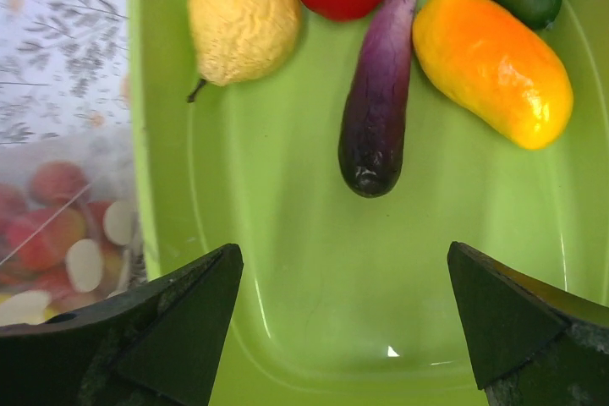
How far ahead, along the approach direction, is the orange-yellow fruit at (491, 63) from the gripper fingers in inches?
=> 5
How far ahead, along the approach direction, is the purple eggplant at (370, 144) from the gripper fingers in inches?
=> 4
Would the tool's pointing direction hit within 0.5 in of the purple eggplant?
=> no
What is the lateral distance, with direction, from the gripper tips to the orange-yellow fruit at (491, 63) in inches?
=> right 3
